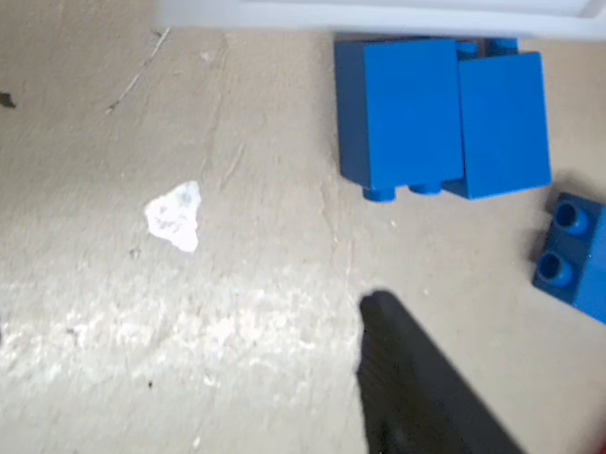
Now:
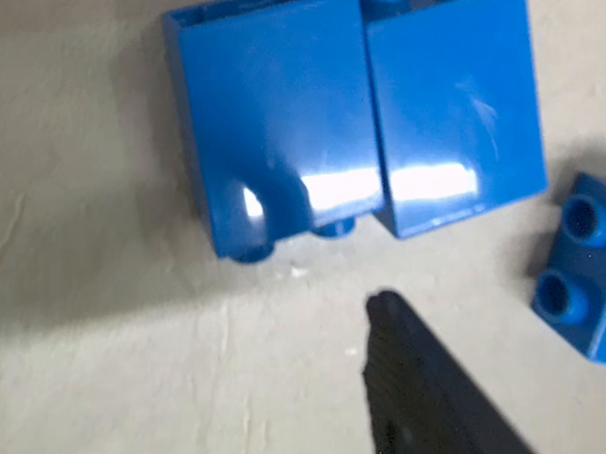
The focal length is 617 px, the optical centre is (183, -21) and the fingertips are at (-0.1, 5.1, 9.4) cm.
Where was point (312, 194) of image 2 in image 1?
[422, 164]
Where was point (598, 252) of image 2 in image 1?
[577, 238]
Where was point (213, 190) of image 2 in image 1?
[372, 150]
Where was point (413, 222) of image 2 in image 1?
[475, 192]
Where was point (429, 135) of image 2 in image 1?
[487, 140]
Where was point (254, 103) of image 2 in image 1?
[397, 101]
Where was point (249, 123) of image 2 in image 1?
[394, 113]
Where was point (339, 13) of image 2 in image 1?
[444, 52]
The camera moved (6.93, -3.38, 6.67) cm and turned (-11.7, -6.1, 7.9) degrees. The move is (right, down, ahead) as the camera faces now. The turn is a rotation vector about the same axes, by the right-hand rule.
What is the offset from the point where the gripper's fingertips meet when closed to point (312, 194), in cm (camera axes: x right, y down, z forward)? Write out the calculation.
Match in image 1: (422, 164)
Lens distortion: small
Without the rotation = (422, 164) rotated by (11.7, 6.1, -7.9) degrees = (506, 0)
Shift in x = 506 - 312 = 194 px
Pixels from centre = 506 - 183 = 323 px
Depth = (focal length × move right - pixels from centre × move ahead) / shift = (617 × 6.93 - 323 × 6.67) / 194 = (4275.81 - 2154.41) / 194 = 2121.4 / 194 = 10.9 cm
Right of the camera ≈ 2.3 cm
Down from the camera ≈ 3.6 cm
From the fingertips = (right, down, depth) - fingertips = (2.3, 3.6, 10.9) - (-0.1, 5.1, 9.4) = (2.4, -1.5, 1.5) cm
Between the fingers? no
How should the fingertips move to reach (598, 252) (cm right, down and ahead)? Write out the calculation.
Match in image 1: (577, 238)
Lens distortion: small
Without the rotation = (577, 238) rotated by (11.7, 6.1, -7.9) degrees = (676, 53)
Shift in y = 53 - 252 = -199 px
Pixels from centre = 53 - (-21) = 74 px
Depth = (focal length × move down - pixels from centre × move ahead) / shift = (617 × (-3.38) - 74 × 6.67) / (-199) = (-2085.46 - 493.58) / (-199) = -2579.04 / (-199) = 13.0 cm
Right of the camera ≈ 8.8 cm
Down from the camera ≈ 5.4 cm
From the fingertips = (right, down, depth) - fingertips = (8.8, 5.4, 13.0) - (-0.1, 5.1, 9.4) = (8.9, 0.3, 3.6) cm
Between the fingers? no
